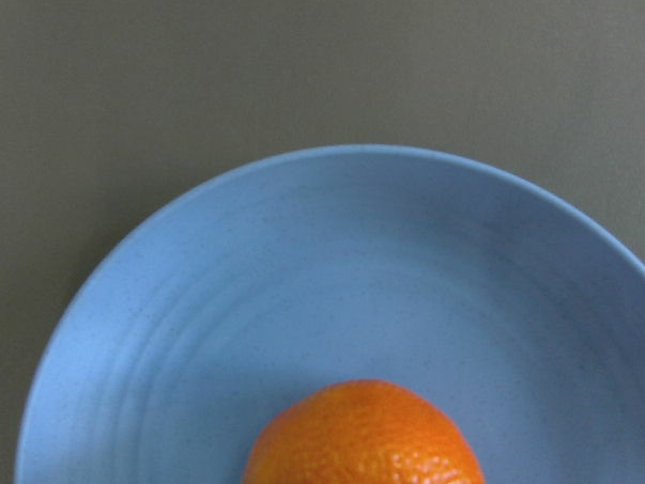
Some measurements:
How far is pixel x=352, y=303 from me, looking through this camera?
Approx. 18.1 cm.
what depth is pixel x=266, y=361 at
Approx. 18.4 cm.
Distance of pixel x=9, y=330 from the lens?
Approx. 19.9 cm.
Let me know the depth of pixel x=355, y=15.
Approx. 18.8 cm.
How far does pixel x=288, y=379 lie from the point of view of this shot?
Approx. 18.3 cm.
